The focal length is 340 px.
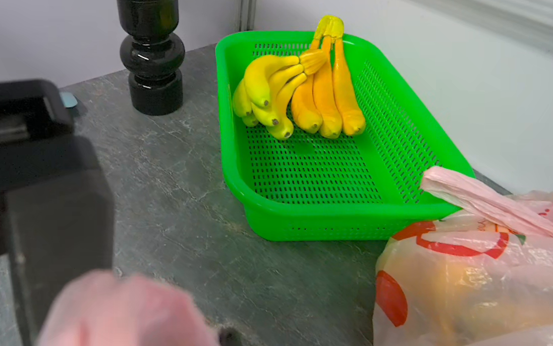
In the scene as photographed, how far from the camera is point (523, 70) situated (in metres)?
0.501

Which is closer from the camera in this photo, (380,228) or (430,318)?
(430,318)

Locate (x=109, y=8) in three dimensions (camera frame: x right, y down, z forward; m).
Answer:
(-0.305, -0.280, 0.562)

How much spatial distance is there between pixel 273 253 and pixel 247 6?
60.3 cm

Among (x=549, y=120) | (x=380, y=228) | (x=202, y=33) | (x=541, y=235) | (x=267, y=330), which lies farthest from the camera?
(x=202, y=33)

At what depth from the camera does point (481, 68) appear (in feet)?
1.744

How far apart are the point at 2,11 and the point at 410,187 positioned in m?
0.638

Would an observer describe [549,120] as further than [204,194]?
Yes

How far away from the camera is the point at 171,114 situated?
1.803 ft

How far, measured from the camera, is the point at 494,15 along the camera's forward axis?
0.501 metres

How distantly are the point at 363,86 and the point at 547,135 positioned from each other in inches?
9.12

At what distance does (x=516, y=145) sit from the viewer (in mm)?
534

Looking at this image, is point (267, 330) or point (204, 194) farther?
point (204, 194)

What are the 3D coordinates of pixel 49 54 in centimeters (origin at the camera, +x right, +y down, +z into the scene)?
(-40.0, -19.4, 52.5)

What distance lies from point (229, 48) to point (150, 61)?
0.129m

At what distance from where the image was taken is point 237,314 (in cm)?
34.9

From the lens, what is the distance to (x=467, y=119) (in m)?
0.566

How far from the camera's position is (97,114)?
52.0 cm

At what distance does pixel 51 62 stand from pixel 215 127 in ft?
1.048

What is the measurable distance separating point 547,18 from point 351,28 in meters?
0.268

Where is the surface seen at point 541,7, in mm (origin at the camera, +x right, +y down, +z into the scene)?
(308, -186, 467)

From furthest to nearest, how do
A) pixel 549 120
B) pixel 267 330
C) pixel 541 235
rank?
pixel 549 120 → pixel 267 330 → pixel 541 235

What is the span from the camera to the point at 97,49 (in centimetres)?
58.1
